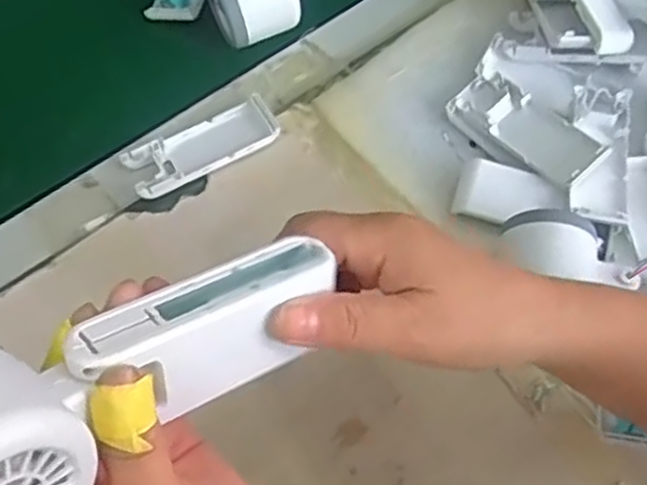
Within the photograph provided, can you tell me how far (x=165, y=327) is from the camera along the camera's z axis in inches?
9.39

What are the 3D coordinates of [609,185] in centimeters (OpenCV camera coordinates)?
(18.9, -3.6, 47.2)

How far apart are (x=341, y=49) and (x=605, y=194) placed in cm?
21.7

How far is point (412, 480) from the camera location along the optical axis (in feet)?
1.356

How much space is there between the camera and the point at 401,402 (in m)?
0.430

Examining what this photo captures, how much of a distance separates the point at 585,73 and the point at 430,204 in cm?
15.2

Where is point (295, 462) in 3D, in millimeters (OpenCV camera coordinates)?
(-17, 134, 424)

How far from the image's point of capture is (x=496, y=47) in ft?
1.727

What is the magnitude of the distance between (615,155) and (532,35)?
0.110 m

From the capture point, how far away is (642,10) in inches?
19.58

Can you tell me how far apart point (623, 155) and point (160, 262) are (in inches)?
12.56

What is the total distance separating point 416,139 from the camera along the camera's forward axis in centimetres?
51.3

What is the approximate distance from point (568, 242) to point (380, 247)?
0.185 metres

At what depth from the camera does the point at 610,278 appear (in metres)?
0.422

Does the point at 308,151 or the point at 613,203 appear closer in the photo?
the point at 613,203

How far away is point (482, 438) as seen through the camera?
1.396 feet

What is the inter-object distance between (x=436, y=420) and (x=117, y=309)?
24.7 cm

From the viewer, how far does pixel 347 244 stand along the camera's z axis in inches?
11.26

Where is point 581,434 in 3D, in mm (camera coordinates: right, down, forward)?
(159, 118, 424)
